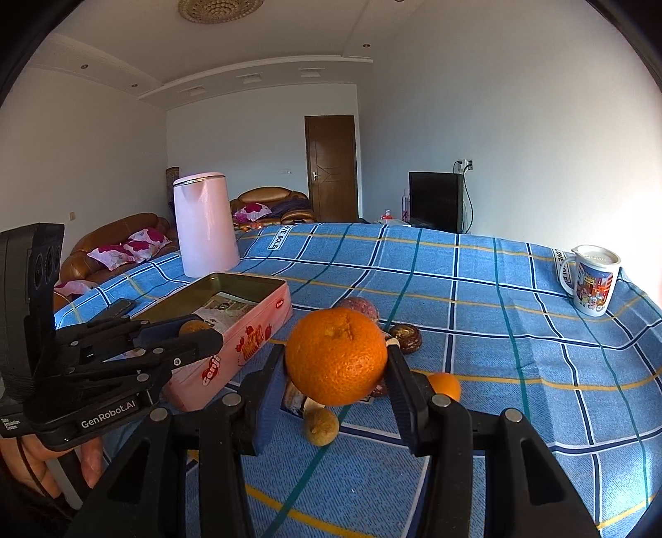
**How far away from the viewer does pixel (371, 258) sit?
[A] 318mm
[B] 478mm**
[B]

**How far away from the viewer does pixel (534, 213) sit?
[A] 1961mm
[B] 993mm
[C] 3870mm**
[B]

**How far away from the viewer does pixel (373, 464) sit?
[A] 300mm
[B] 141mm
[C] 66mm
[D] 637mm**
[B]

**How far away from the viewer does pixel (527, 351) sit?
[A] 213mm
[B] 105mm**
[A]

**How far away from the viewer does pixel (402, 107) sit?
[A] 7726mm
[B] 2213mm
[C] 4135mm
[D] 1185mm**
[B]

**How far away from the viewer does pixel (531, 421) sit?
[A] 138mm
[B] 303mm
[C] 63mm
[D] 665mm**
[A]

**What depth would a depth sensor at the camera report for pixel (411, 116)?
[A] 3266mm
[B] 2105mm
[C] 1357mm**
[B]

